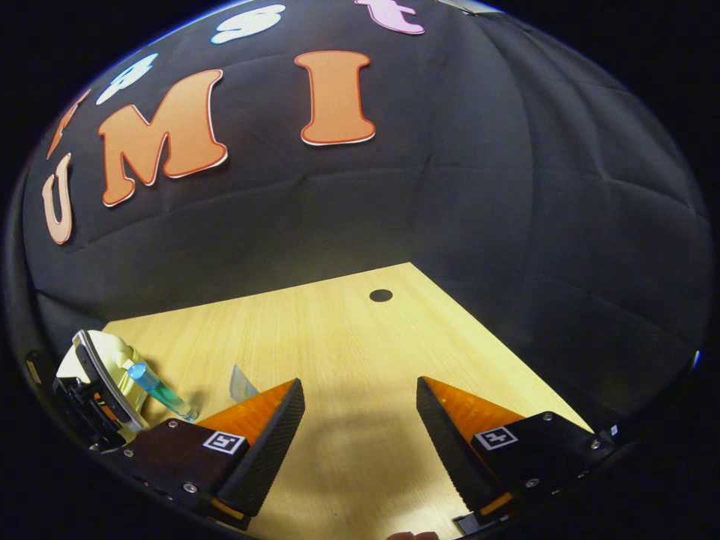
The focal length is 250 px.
Point <358, 393> and point <500, 338> differ in depth, and the closer of them is point <358, 393>.
The camera's distance to point <169, 338> is greater than its distance to point <193, 165> by 0.071 m.
The image puts point <451, 277> at a depth of 0.700 m.
From where the picture was taken, point <376, 406> is about 0.286 m away.
The segment joining point <193, 165> and point <376, 406> has a length of 0.607 m.
In this image, the depth of point <515, 193> is roughly 0.507 m.
Measured in 3D, the distance from point <451, 277> to point <169, 338> is 0.820 m.
